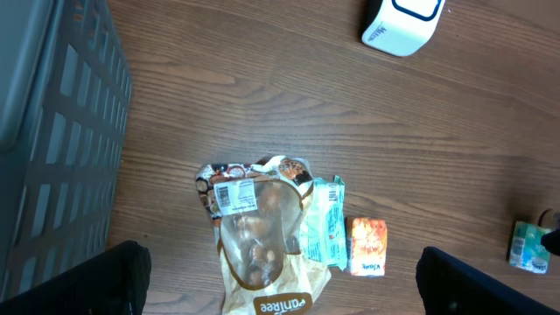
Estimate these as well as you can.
Going by the picture from the wrist, should the gripper shift up or shift down to point at the white scanner?
Up.
Advance the TCP 8 inches along its approach direction: would it remain short of the white scanner? Answer yes or no.
Yes.
How far sideways must you move the gripper to be aligned with the teal packet at (321, 230)?
Right 2.1 inches.
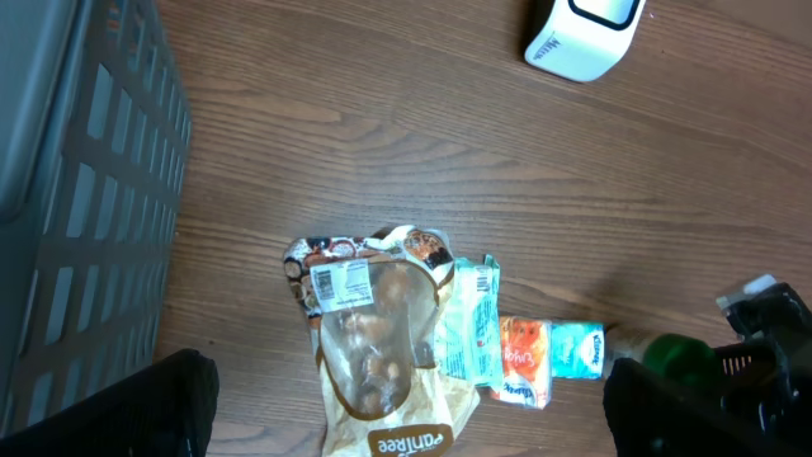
Advance the TCP 7.1 inches along its approach direction: would it remain short of the teal packet at (576, 338)? Answer yes or no.
Yes.
How far sideways must you move the gripper to be aligned with the teal packet at (576, 338)?
Right 6.5 inches.
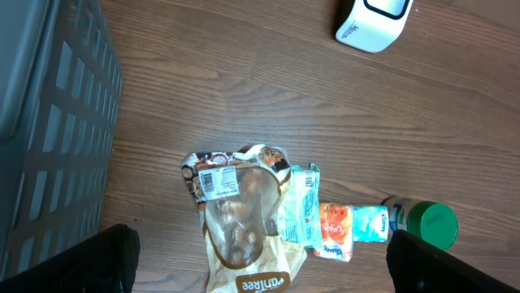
Advance the TCP 20 inches along its approach direction: would it remain short of the white barcode label at (219, 184)? Answer yes or no.
No.
How far sideways must you move the gripper to be aligned with the white barcode label at (219, 184)?
Left 2.1 inches.
